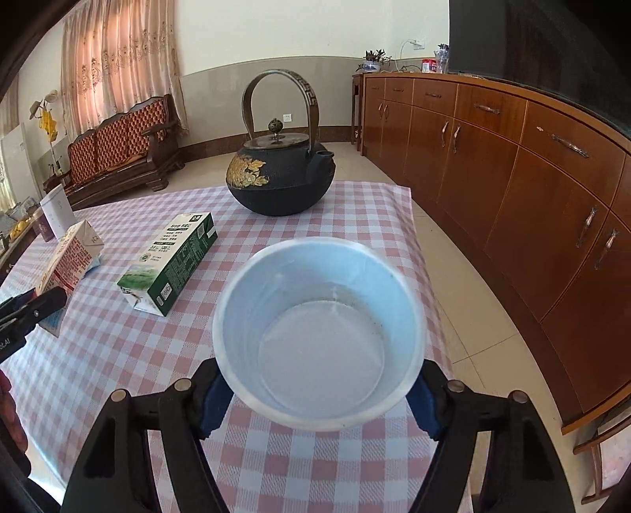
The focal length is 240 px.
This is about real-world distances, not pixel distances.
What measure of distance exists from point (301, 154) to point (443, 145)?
3.259ft

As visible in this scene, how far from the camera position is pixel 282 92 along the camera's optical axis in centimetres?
185.8

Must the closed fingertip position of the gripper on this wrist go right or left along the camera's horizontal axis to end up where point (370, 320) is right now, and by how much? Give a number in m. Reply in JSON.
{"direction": "right", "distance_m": 0.027}

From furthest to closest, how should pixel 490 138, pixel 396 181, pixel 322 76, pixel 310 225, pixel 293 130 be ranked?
pixel 293 130, pixel 322 76, pixel 396 181, pixel 490 138, pixel 310 225

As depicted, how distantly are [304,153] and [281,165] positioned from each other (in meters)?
0.03

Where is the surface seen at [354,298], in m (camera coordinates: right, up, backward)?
(0.019, -0.014, -0.129)

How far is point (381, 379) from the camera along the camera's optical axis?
10.4 centimetres

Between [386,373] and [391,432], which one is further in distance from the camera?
[391,432]

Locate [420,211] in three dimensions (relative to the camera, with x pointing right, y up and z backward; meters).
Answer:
(0.556, 0.332, -1.217)

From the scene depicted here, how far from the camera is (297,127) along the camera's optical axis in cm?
214.5

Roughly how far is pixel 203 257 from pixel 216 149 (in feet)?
7.97

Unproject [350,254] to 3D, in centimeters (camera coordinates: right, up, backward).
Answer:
(1.5, 0.8, -11.4)

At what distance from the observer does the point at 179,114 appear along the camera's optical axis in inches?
67.75

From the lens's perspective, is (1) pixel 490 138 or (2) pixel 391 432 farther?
(1) pixel 490 138

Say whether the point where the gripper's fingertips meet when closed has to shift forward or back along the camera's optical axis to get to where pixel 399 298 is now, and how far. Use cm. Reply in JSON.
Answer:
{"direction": "back", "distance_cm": 3.1}

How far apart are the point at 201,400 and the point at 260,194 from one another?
0.781 ft

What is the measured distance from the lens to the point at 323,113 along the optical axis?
207.5 cm

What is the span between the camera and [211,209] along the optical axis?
342mm

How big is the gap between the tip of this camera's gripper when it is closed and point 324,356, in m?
0.01

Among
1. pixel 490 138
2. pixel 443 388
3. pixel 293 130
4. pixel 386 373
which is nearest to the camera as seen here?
pixel 443 388

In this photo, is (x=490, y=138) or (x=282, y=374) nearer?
(x=282, y=374)

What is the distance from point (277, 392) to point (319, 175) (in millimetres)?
228

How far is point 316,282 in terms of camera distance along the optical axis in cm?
12.9

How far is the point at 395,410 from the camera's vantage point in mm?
133

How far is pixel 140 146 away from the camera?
165.5cm

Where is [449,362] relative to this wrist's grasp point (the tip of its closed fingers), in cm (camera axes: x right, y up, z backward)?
(11.3, -4.3, -5.0)

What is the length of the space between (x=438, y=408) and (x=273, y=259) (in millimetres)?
95
